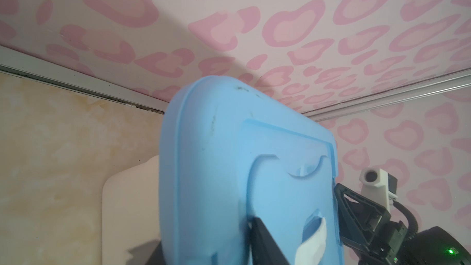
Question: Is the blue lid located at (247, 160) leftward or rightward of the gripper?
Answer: right

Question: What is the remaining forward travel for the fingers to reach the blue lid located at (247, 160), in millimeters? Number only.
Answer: 18

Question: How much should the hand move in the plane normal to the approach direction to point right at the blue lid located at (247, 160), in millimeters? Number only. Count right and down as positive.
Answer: (18, -30)

